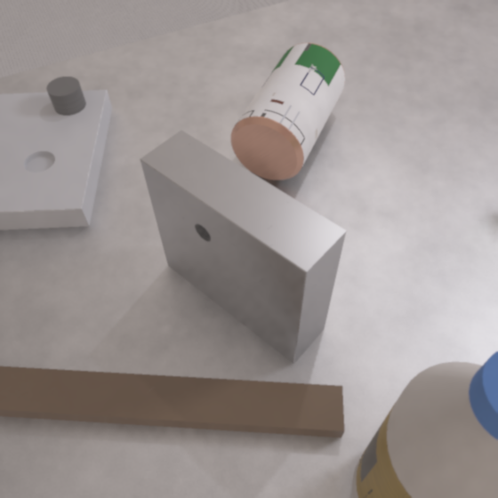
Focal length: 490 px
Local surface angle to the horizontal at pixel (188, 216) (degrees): 90
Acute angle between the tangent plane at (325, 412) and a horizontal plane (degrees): 0
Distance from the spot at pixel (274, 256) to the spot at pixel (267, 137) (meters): 0.168
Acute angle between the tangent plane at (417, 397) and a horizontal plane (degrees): 61
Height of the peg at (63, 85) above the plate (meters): 0.022
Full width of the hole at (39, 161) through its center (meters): 0.026
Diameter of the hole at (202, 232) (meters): 0.014
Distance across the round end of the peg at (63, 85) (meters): 0.030
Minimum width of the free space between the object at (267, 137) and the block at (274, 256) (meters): 0.080
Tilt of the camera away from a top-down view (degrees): 37
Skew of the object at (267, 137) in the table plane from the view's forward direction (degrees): 25
